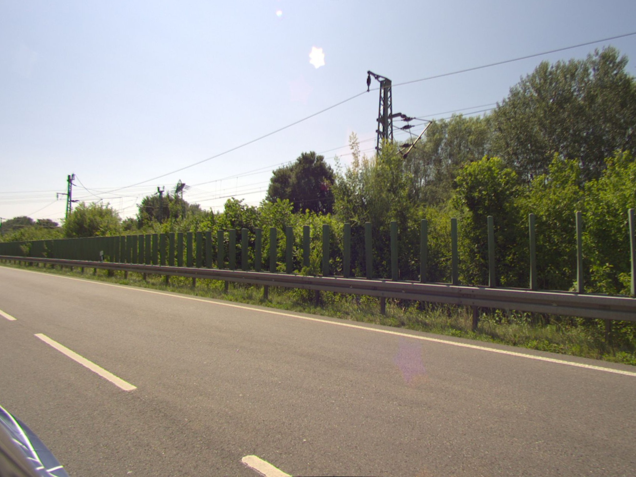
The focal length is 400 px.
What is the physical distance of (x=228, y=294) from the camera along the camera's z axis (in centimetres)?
1155

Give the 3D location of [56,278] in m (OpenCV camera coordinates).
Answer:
(-12.33, 1.83, 19.40)

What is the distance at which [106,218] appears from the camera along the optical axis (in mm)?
31276

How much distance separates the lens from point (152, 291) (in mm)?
13244

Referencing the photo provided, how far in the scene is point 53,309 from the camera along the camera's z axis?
9566 millimetres

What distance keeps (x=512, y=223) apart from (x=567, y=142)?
35.4 metres

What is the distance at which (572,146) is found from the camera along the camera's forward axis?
35.1 m

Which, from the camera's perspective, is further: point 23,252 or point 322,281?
point 23,252

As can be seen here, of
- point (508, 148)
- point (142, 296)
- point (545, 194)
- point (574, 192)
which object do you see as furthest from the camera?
point (508, 148)

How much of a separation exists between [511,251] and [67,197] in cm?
6222

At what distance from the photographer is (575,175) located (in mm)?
8178

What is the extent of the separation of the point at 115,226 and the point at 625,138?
1663 inches

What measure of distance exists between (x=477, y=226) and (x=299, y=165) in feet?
160

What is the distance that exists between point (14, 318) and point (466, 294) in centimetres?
936

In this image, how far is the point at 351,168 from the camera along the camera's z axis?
12460 millimetres

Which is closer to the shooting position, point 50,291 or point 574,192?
point 574,192

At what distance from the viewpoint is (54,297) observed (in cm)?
1201

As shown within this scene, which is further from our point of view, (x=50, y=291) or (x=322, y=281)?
(x=50, y=291)

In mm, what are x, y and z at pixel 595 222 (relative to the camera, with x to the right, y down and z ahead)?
(5489, -310, 7579)

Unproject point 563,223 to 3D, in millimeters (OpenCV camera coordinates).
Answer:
(5500, -315, 8617)

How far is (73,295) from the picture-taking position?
40.7 ft

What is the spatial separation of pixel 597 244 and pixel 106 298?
12.3 meters

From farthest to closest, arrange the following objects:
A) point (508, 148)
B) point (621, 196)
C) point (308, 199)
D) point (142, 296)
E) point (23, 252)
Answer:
1. point (308, 199)
2. point (508, 148)
3. point (23, 252)
4. point (142, 296)
5. point (621, 196)
